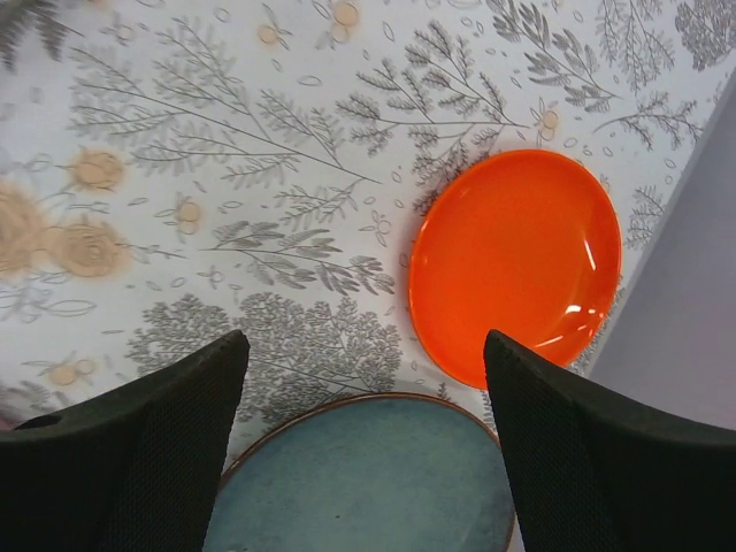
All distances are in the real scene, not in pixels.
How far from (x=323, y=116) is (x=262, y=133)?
3.4cm

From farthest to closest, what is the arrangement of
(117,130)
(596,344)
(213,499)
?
1. (596,344)
2. (117,130)
3. (213,499)

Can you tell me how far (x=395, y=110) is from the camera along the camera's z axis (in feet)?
0.822

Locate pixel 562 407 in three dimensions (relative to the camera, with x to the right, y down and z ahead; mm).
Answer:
(39, 25, 90)

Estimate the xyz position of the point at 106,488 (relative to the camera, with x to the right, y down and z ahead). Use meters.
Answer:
(-0.042, 0.033, 0.072)

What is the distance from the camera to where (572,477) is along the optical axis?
0.086 metres

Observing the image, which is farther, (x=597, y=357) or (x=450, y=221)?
(x=597, y=357)

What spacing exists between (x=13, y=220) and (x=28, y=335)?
0.187ft

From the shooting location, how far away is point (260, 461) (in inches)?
9.91

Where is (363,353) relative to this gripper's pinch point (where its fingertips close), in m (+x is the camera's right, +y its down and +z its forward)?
(-0.001, 0.025, 0.129)

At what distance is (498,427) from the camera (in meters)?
0.135

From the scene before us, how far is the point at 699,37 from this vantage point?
297mm

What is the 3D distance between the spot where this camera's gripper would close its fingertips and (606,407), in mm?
81

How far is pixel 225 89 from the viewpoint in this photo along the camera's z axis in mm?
224

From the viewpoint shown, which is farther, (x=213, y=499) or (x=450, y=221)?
(x=450, y=221)

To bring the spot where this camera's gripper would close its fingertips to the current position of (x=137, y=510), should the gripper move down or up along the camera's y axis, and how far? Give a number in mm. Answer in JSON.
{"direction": "down", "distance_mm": 23}

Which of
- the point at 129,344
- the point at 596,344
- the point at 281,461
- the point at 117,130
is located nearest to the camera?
the point at 117,130

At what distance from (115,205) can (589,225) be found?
276mm

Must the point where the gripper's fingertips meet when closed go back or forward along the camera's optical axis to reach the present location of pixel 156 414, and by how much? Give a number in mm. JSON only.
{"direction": "back", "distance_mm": 61}

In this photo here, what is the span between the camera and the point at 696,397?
0.297 metres

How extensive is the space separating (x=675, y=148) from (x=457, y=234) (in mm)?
179

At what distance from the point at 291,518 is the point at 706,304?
31.5 centimetres

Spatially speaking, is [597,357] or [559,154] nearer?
[559,154]

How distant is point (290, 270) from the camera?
0.254 m

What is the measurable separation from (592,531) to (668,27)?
334 millimetres

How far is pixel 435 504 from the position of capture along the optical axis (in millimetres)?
306

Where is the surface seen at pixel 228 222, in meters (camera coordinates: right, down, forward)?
(-0.074, -0.031, 0.238)
